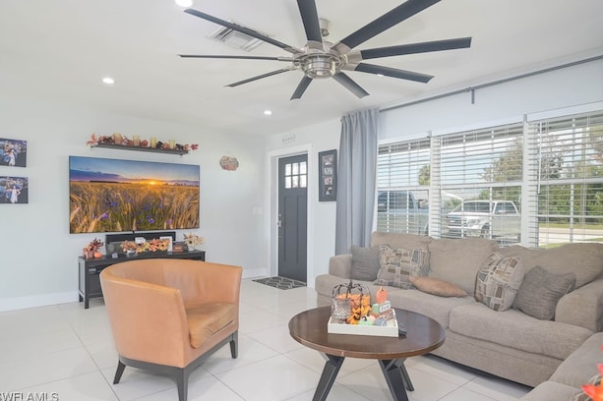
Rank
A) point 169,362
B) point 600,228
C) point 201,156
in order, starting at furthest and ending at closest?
point 201,156 → point 600,228 → point 169,362

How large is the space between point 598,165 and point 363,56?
2.23 metres

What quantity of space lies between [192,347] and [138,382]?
566 millimetres

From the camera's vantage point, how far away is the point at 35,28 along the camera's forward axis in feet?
8.64

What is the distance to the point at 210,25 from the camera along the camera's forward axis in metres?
2.55

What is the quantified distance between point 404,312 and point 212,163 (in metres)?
4.24

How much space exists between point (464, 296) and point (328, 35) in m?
2.39

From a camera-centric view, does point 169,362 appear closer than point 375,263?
Yes

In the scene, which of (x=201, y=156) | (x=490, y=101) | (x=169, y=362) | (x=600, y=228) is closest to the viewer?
(x=169, y=362)

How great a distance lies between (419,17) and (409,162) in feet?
7.02

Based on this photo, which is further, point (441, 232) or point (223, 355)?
point (441, 232)

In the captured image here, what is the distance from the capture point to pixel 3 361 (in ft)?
9.61

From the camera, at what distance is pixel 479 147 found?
3.70 meters

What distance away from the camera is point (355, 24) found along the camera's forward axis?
8.28ft

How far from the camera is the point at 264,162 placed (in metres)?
6.63

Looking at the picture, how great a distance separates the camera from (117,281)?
240cm

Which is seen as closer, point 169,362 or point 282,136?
point 169,362

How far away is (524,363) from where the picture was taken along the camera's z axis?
241 cm

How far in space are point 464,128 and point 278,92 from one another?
6.62ft

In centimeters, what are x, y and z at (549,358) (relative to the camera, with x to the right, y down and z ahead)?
(159, 101, 232)

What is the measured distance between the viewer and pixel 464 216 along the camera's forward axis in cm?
382

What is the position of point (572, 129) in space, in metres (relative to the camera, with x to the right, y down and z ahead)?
(2.32, -0.61, 3.08)

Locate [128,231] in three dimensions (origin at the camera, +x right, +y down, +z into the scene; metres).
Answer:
(-2.42, 0.43, 5.11)
